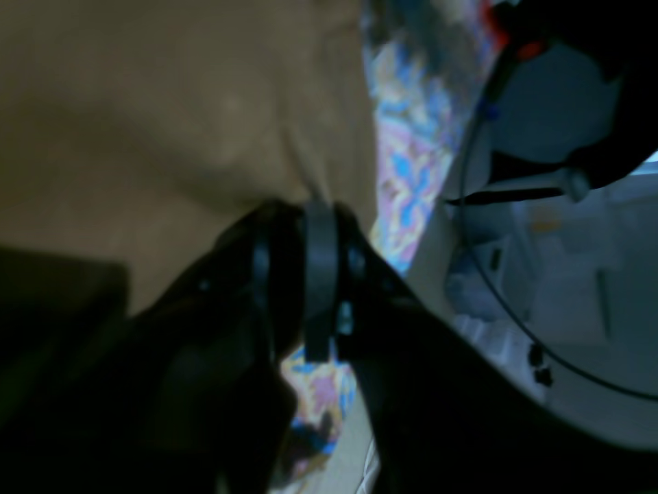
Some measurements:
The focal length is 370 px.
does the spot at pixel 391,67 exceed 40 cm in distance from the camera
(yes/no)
No.
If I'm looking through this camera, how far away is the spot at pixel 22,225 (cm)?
10 cm.
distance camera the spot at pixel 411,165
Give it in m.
0.25 m.
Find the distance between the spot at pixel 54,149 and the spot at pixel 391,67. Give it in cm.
20 cm.
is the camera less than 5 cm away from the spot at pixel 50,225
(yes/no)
No.
